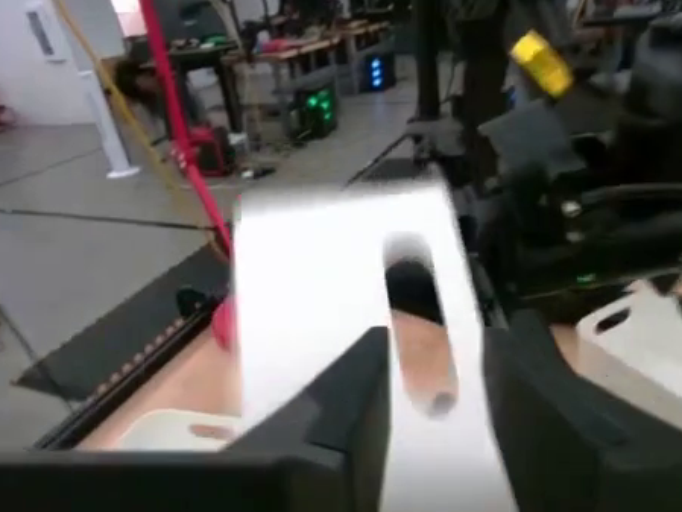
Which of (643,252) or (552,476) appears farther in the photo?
(643,252)

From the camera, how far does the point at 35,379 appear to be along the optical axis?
2.189m

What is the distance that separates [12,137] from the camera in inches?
219.32

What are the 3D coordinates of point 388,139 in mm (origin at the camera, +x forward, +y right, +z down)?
(4525, 442, -1072)

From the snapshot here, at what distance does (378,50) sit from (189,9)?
2.374 meters

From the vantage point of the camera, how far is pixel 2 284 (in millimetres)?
3005

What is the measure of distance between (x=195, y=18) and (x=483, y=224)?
4696 millimetres

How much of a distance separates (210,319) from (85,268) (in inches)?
104.57

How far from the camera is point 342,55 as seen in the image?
18.996 ft

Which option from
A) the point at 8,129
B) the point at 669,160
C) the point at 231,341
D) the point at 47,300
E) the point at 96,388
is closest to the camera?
the point at 669,160

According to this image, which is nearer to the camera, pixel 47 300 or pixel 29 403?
pixel 29 403

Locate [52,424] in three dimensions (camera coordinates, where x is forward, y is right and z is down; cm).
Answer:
(192.2, -106.8, 63.0)

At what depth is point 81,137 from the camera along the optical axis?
215.67 inches

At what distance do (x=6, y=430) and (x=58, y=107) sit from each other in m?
4.577

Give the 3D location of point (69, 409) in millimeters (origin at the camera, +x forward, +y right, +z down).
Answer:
(1984, -1041, 593)

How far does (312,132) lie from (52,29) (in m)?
2.801

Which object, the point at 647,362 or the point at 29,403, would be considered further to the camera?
the point at 29,403

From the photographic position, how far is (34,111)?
18.375ft

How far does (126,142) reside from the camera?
4.762 metres

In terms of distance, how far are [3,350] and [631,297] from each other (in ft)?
8.969

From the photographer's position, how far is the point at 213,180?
4.133 meters

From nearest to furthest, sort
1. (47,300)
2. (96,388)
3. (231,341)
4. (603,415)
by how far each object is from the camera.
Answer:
(603,415), (231,341), (96,388), (47,300)

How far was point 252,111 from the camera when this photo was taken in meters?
4.746
